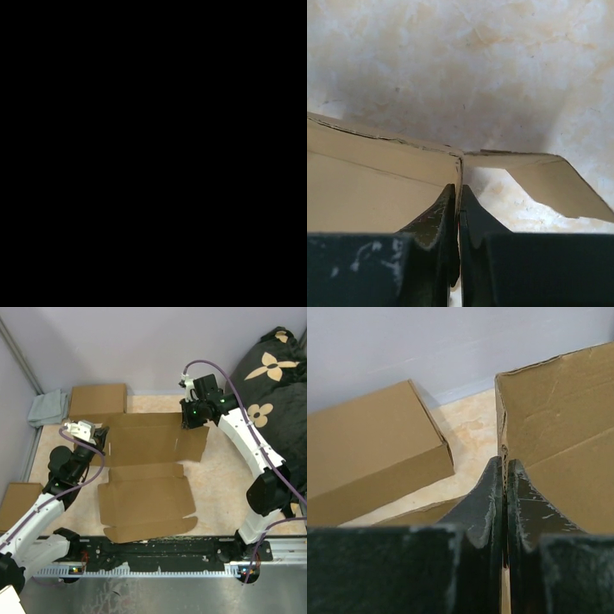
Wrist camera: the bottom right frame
To bring the tool in line with the closed box at (340, 455), nudge it left.
Measured along the approach axis, the fingertips are short of the closed box at (340, 455) by 18.7 centimeters.
